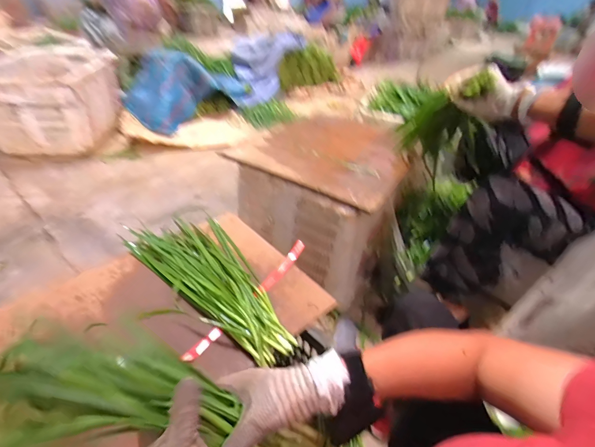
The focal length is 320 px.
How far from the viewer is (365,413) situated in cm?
36.4

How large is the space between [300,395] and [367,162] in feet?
2.280

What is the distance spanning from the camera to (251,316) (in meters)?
0.546

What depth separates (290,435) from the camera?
37.2 centimetres

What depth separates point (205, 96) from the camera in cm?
204.9

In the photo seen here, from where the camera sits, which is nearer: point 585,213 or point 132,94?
point 585,213

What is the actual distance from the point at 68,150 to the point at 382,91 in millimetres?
1588

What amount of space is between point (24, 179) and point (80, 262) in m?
0.650

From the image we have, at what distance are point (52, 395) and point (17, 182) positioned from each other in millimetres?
1527

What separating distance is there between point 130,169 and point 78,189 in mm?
310

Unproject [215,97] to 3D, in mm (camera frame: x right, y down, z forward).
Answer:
(-549, -842, 2122)

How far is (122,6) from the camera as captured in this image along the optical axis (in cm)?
222.8

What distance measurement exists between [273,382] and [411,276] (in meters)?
0.578

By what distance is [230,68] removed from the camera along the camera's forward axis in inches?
94.27

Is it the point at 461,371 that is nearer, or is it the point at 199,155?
the point at 461,371

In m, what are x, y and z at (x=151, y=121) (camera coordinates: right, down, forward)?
(-0.886, -0.616, 1.916)

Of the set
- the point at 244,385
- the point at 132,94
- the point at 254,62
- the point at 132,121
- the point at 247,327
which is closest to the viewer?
the point at 244,385

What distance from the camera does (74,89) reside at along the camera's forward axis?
4.609 feet

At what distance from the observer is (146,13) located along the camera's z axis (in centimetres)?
224.6

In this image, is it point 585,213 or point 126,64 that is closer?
point 585,213

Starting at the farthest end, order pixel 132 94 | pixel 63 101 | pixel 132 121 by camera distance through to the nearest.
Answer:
1. pixel 132 94
2. pixel 132 121
3. pixel 63 101

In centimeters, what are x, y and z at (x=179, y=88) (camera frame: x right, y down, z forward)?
(-73.7, -84.1, 197.5)

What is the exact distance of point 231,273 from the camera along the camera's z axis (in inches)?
24.72
